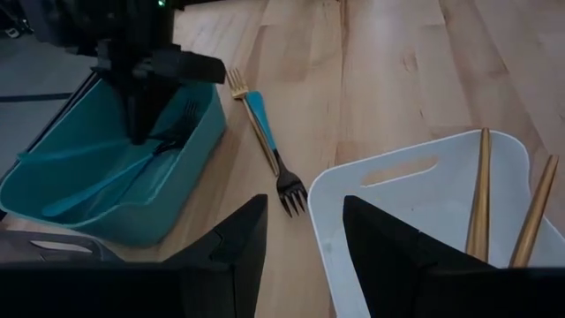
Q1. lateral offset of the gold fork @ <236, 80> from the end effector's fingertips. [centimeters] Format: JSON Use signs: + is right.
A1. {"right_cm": -7.9}

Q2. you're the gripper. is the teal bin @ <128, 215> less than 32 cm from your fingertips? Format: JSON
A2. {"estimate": true}

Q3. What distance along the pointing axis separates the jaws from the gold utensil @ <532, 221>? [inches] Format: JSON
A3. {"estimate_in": 2.0}

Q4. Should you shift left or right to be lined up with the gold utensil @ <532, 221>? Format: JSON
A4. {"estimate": "right"}

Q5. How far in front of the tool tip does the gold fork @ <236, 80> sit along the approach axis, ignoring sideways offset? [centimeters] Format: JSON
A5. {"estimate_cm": 32.0}

